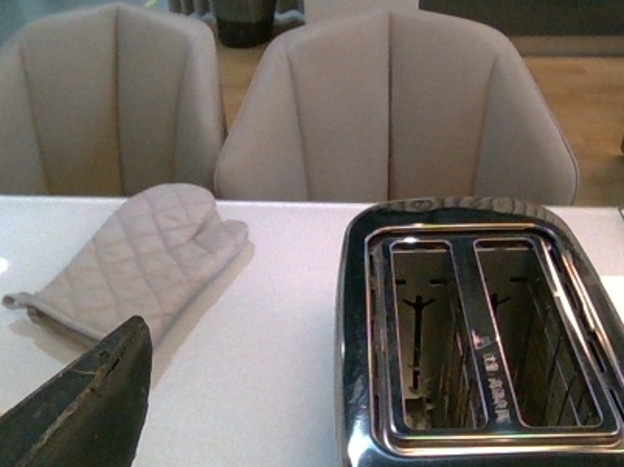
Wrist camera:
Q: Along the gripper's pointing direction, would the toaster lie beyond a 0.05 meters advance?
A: yes
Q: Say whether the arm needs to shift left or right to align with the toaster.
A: right
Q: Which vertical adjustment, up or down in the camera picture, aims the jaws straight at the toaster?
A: down
